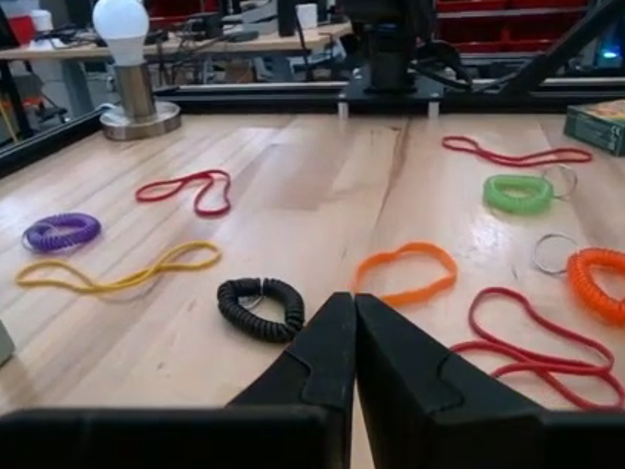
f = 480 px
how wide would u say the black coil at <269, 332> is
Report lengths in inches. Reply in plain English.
In reality, the black coil at <269, 332> is 1.7 inches wide.
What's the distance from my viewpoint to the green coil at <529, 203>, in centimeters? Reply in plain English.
The distance from the camera to the green coil at <529, 203> is 33.7 centimeters.
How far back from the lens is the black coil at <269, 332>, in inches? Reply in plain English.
The black coil at <269, 332> has a depth from the camera of 9.3 inches.
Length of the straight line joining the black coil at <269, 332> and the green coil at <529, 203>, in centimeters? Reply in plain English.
In the real scene, the black coil at <269, 332> and the green coil at <529, 203> are separated by 21.4 centimeters, point to point.
